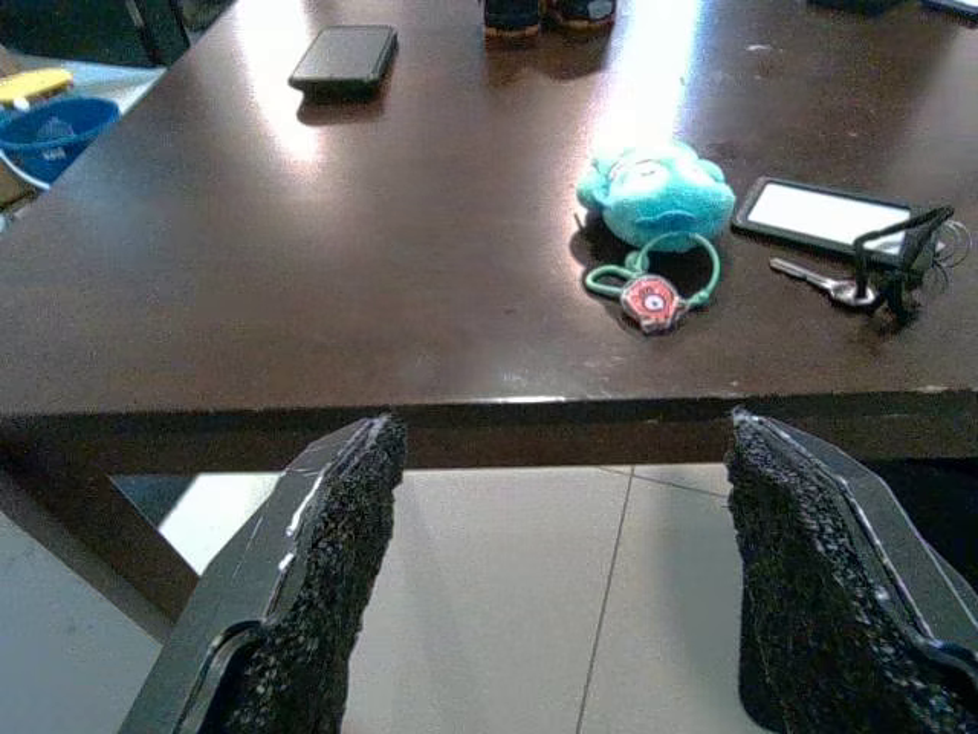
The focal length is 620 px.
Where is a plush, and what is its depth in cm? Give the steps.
Position in the image: (650, 191)
Edge pixels: (581, 202), (727, 186)
Size in the image = √((727 − 581)² + (202 − 186)²) = 147 px
Actual size ≈ 7.7 cm
Depth = focal length × actual size ÷ size in the image = 620 × 7.7 ÷ 147 = 32.5 cm
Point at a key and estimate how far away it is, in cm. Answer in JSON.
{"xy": [841, 291], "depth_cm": 31.4}
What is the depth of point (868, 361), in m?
0.280
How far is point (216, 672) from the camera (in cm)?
6.2
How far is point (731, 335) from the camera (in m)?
0.296
